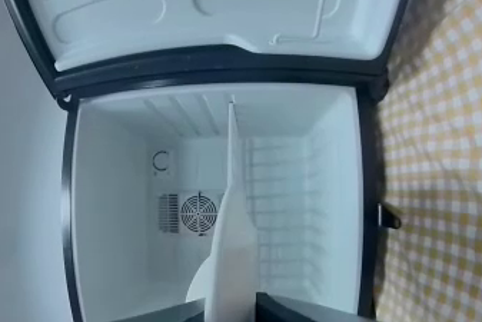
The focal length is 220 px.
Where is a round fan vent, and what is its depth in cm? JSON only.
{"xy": [198, 211], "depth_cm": 46.9}
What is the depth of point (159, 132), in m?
0.43
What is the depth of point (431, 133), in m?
0.19
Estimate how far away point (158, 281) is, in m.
0.47
